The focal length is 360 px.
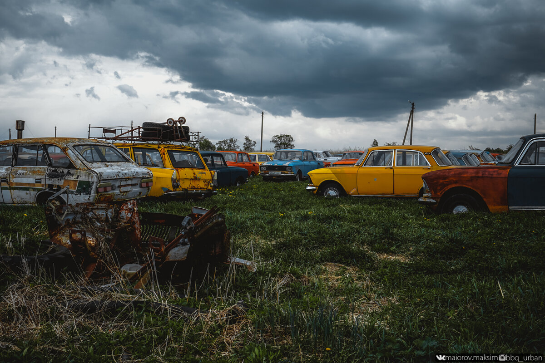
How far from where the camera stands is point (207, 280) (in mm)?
3523

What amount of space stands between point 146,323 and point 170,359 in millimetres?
460

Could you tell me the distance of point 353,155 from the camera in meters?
20.9

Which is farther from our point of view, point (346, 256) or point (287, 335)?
point (346, 256)

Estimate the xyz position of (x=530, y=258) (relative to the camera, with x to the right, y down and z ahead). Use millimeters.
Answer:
(3102, 930, 4289)

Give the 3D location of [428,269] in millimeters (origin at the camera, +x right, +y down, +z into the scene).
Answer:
(1867, 1055, 4285)

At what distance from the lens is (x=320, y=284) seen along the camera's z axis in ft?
12.3

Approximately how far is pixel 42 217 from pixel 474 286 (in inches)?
251

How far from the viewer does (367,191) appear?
9172 mm

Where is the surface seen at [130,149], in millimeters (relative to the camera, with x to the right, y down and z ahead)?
(-3300, -742, 8273)

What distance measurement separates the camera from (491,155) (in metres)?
17.0

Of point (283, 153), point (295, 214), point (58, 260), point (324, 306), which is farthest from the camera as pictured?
point (283, 153)

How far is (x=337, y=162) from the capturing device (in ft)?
55.7

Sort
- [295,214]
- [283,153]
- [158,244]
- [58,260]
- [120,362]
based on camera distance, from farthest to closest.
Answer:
[283,153]
[295,214]
[158,244]
[58,260]
[120,362]

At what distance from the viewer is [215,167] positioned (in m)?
12.5

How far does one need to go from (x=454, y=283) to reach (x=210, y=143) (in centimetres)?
3287

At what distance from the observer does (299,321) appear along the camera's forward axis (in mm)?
2738

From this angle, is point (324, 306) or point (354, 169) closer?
point (324, 306)

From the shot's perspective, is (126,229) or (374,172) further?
(374,172)

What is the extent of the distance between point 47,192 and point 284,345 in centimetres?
571

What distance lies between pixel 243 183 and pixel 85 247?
10.4 metres

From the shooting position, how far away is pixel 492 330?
2762 millimetres

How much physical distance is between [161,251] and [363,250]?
264 cm
